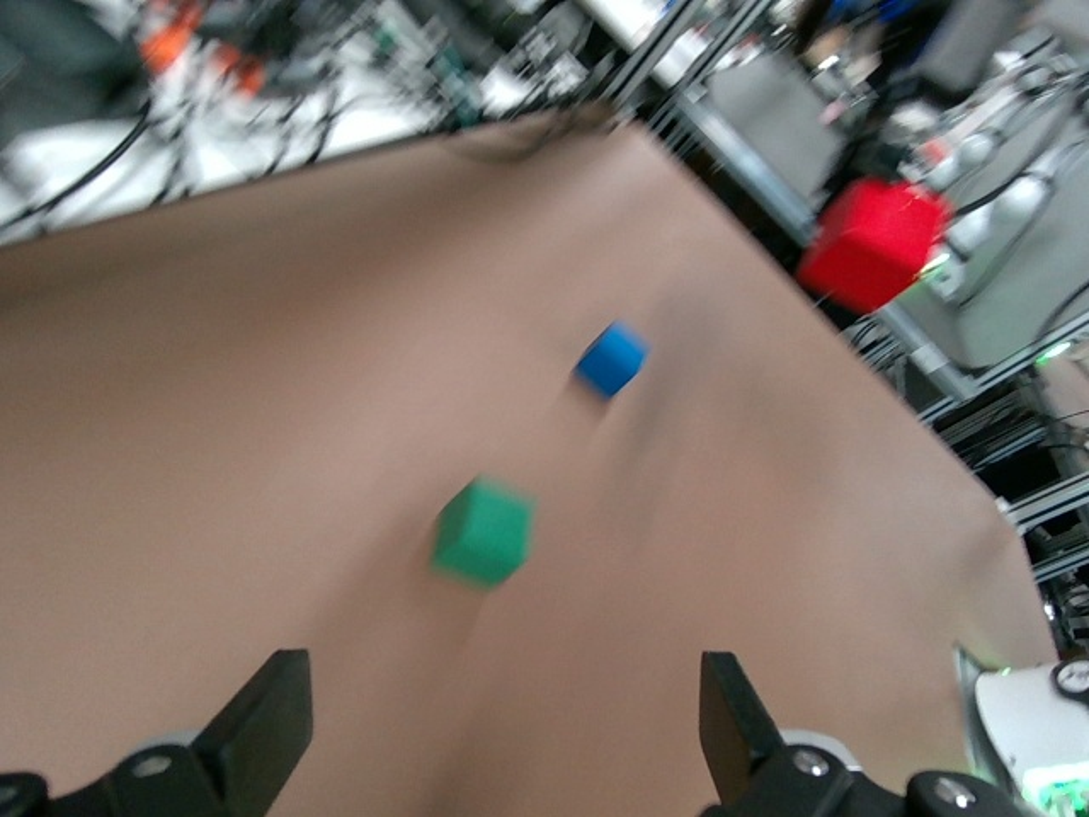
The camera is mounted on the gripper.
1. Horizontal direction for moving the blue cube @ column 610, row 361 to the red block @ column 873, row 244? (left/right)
right
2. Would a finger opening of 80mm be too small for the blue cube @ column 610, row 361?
nope
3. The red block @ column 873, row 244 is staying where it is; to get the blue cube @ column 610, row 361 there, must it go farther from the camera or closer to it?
closer
